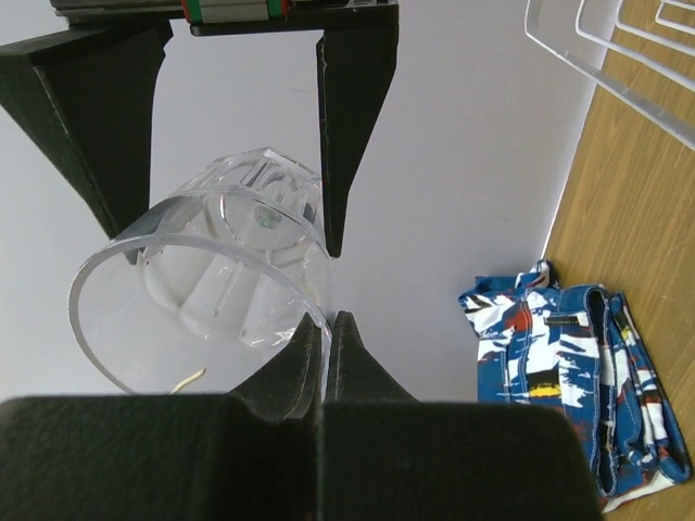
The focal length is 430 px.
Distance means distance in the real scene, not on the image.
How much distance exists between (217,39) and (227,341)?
426 millimetres

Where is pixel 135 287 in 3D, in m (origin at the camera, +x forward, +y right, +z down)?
(0.147, -0.075, 0.007)

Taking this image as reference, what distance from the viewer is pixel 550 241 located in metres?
0.54

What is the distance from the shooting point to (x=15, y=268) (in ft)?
2.00

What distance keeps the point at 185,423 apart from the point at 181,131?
0.55m

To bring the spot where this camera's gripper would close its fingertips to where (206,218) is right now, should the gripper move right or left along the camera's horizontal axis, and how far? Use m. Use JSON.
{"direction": "left", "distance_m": 0.035}

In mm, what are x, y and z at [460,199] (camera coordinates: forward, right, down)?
(542, 141, -85)

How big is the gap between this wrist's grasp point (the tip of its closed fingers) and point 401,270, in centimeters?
45.6

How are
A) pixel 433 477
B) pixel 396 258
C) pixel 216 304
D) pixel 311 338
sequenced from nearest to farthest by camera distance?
pixel 433 477 < pixel 311 338 < pixel 216 304 < pixel 396 258

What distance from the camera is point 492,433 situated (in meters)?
0.03

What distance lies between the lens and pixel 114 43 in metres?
0.15

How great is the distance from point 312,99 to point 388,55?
0.40m

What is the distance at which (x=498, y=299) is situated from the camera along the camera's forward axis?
52.7 cm

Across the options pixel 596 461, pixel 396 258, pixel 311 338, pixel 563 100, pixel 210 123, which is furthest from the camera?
pixel 396 258

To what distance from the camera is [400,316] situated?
0.64 metres

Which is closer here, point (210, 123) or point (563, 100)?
point (563, 100)

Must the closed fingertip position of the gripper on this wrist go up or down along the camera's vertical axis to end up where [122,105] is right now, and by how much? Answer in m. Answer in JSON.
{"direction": "up", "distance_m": 0.080}

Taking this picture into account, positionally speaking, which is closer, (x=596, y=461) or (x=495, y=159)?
(x=596, y=461)

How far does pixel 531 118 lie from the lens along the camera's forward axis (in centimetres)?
48.5

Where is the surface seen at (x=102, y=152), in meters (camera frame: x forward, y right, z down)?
(0.152, -0.089, -0.041)

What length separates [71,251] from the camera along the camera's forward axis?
0.59 metres

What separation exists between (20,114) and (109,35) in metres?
0.04

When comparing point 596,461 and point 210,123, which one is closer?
point 596,461

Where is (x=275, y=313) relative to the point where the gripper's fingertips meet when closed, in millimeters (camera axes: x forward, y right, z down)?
(18, -23, 0)

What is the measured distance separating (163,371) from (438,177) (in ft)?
1.45

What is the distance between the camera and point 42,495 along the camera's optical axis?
29 millimetres

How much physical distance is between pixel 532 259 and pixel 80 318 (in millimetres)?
549
